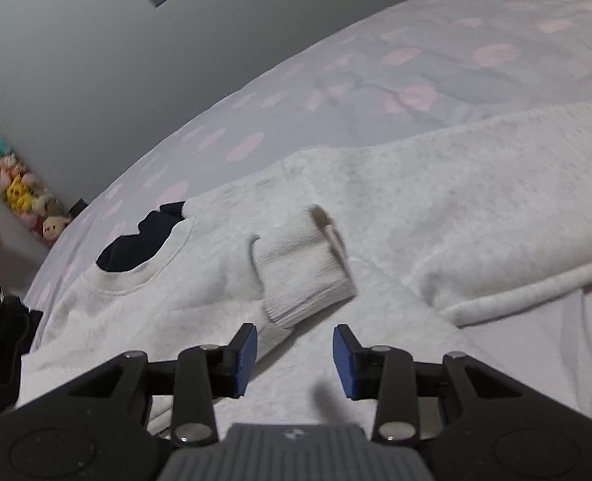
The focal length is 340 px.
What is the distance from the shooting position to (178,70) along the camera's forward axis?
60.54 inches

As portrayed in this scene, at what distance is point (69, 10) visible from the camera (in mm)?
1198

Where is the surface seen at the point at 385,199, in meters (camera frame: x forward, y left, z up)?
(0.276, -0.073, 0.033)

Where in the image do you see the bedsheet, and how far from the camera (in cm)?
(464, 58), 40.5 cm

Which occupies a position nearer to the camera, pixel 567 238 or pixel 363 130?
pixel 567 238

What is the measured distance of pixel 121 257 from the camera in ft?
1.227

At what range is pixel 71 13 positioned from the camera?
1.209 m

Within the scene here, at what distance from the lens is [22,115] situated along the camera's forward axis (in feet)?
4.677

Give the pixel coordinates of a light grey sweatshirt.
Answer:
[395, 215]

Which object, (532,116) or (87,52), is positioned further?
(87,52)

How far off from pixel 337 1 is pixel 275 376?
1805 millimetres

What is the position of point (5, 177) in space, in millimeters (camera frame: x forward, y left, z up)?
(1432, 1652, 372)

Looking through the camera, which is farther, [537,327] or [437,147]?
[437,147]

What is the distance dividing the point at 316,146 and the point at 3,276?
1.906 meters

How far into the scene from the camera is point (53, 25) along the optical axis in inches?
47.79

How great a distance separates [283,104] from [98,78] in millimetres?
1443

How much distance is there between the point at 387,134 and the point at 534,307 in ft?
0.843

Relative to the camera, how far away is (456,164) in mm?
268

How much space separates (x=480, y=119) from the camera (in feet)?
0.987
